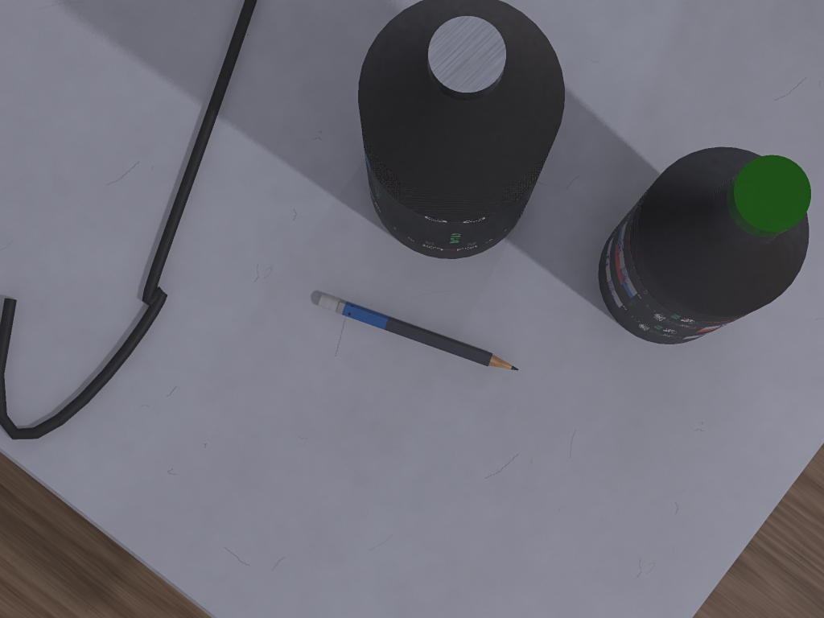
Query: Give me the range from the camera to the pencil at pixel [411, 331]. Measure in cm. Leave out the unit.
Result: 104.0
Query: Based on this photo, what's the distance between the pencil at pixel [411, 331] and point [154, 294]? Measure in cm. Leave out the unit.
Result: 13.9
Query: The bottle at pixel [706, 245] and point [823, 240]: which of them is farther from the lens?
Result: point [823, 240]
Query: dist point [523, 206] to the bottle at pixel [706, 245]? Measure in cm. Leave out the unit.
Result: 16.9
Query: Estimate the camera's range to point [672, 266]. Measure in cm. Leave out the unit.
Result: 84.7
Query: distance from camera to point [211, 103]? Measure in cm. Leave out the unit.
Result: 105.1
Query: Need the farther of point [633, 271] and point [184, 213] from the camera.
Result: point [184, 213]
